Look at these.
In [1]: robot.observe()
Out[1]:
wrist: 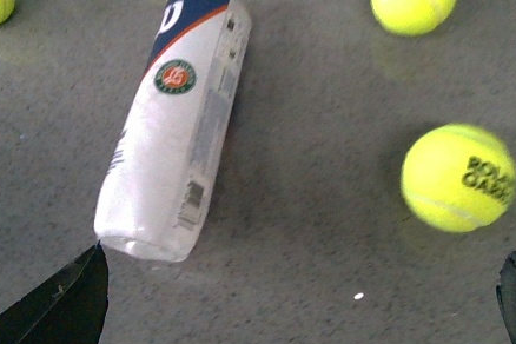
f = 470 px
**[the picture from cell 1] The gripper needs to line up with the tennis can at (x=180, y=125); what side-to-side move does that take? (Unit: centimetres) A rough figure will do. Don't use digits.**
Left six centimetres

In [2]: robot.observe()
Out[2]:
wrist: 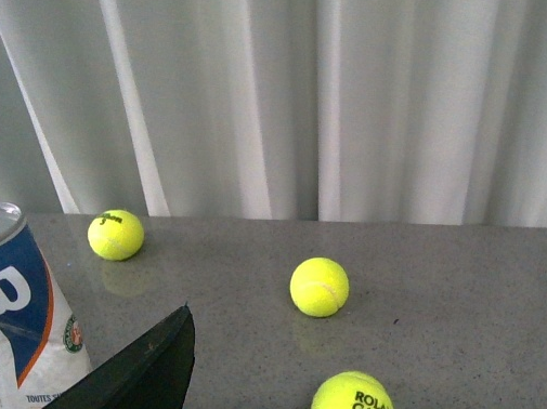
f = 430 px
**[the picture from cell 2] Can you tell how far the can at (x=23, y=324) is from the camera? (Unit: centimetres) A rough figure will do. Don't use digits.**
Twenty-six centimetres

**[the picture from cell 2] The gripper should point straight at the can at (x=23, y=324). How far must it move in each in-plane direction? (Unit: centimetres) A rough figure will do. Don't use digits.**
Left nineteen centimetres, down eleven centimetres

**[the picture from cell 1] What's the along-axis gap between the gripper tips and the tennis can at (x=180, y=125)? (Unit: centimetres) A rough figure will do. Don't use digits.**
Twenty-one centimetres

